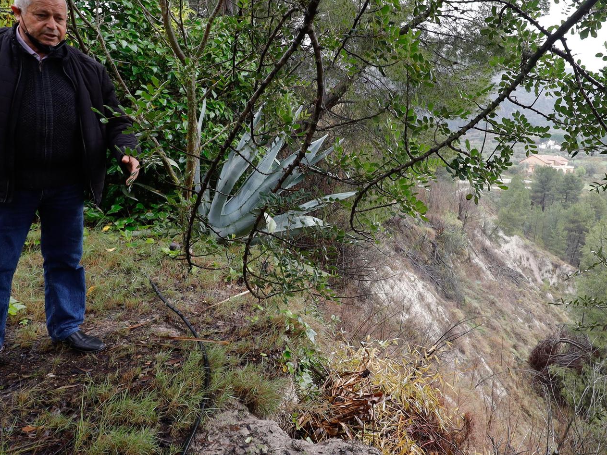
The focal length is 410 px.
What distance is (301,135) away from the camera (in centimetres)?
227

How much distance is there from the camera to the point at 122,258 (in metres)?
3.66

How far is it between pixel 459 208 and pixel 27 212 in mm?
16225

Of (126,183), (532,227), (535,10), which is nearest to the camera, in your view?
(535,10)

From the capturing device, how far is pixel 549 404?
9.02 feet

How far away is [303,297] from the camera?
12.7ft

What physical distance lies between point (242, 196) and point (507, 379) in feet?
25.5

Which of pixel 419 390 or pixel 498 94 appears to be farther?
pixel 419 390

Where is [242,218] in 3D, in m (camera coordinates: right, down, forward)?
(-0.44, -0.07, 3.32)

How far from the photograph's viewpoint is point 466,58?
591cm

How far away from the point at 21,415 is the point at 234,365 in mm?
968

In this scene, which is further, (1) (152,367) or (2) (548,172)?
(2) (548,172)

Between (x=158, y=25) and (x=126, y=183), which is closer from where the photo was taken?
(x=126, y=183)

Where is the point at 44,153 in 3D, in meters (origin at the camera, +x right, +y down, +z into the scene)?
(-1.21, -0.36, 2.21)

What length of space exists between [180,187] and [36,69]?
3.70ft

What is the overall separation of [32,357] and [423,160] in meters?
2.32

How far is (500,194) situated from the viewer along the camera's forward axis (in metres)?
30.0

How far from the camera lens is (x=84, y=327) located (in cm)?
283

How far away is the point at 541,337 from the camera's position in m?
13.7

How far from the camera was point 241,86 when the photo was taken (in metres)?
4.37

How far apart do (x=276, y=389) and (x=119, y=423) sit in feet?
2.66

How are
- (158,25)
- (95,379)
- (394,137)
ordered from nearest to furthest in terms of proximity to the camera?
(394,137), (95,379), (158,25)

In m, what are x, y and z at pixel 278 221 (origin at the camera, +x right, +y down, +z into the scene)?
(-0.15, -0.04, 2.98)
